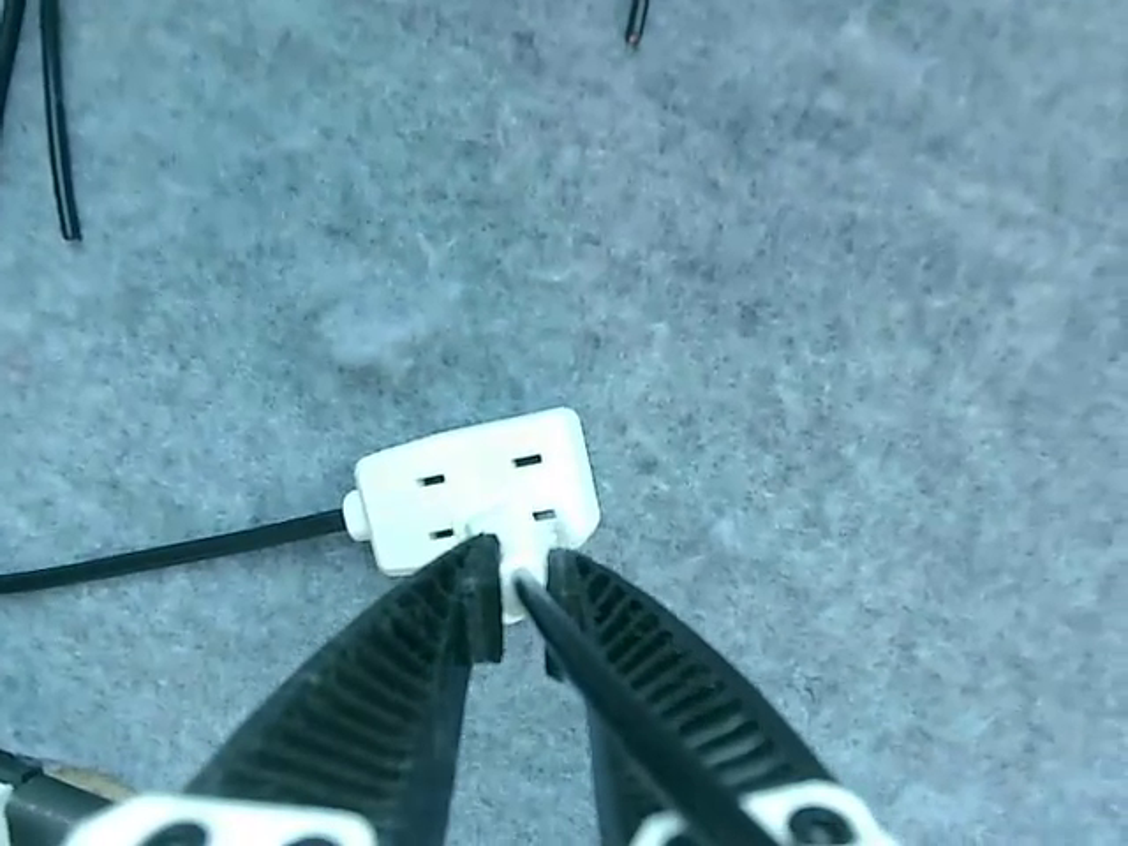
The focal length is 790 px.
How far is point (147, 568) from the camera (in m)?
0.201
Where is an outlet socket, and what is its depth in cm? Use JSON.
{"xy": [473, 482], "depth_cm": 16.8}
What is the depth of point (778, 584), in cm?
18.0
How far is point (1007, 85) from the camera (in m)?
0.164
